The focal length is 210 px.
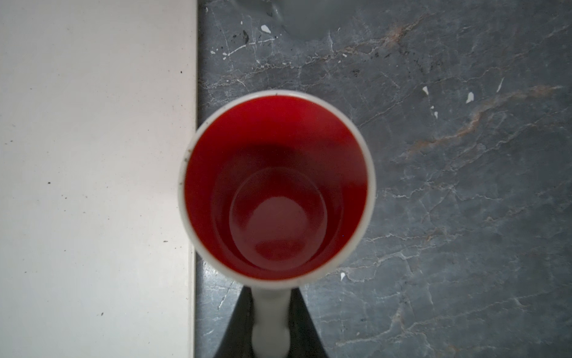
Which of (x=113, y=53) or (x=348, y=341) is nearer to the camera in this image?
(x=113, y=53)

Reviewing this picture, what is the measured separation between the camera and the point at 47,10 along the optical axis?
150 millimetres

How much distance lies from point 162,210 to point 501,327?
0.369 meters

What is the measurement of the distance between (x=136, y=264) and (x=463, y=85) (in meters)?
0.347

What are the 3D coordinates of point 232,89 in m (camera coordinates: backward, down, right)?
(-0.180, -0.074, -0.049)

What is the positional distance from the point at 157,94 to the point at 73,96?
2.66 inches

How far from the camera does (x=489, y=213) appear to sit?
0.749 ft

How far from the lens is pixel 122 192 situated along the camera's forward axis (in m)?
0.169

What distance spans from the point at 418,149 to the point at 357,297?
0.150 meters

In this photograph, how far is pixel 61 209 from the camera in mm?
162

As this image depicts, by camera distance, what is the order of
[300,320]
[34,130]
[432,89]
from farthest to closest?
[432,89] → [34,130] → [300,320]

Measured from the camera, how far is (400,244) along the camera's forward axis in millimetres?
216

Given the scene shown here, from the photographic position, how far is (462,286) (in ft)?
0.754

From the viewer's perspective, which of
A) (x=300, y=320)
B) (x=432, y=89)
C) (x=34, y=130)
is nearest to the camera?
(x=300, y=320)

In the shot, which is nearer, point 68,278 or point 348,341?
point 68,278

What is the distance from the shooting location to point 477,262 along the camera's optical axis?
0.230 m

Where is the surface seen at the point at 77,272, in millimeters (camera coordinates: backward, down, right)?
(-168, 77, -183)

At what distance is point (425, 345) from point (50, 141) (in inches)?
15.75

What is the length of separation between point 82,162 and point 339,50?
0.244 meters

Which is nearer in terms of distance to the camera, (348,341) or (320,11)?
(320,11)

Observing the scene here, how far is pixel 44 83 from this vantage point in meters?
0.154

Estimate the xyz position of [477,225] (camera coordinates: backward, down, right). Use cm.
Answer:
(-22.7, 4.5, 19.6)

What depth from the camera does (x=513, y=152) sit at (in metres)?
0.227
